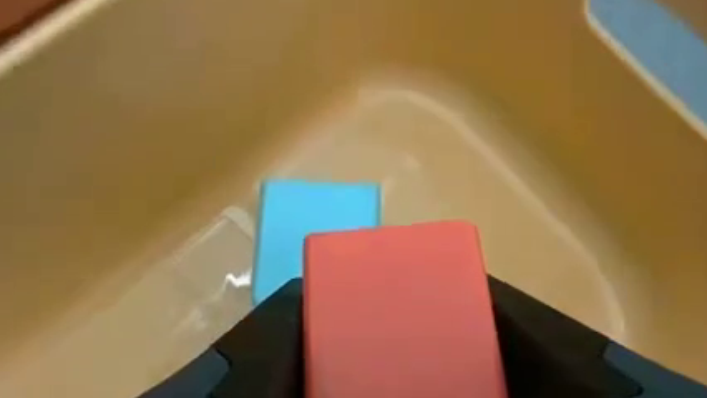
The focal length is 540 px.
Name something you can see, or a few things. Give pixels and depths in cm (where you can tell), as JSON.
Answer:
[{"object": "light-blue block", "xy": [319, 223]}, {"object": "red block", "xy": [394, 314], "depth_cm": 8.6}]

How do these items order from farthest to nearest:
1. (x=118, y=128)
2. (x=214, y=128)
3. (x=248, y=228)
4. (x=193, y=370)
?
(x=248, y=228)
(x=214, y=128)
(x=118, y=128)
(x=193, y=370)

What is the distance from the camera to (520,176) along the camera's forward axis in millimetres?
162

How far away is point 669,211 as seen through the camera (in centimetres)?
12.8

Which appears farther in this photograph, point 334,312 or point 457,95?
point 457,95

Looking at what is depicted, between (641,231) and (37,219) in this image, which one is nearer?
(37,219)

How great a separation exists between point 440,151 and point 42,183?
10.7cm

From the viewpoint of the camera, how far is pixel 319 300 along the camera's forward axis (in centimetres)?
8.7

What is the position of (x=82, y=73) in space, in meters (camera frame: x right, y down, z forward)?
(-0.047, -0.022, 0.091)

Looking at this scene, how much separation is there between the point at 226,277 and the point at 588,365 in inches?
4.11

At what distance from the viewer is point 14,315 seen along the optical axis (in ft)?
0.434

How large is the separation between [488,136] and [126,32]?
0.355 feet

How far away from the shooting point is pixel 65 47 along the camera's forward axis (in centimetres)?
8.5

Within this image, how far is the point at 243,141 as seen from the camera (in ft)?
0.483

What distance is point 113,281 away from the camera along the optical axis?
0.480ft

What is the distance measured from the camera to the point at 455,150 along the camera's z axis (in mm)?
165

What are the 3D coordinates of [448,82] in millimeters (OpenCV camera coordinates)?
(29, -35, 164)

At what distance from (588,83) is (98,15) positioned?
0.105m
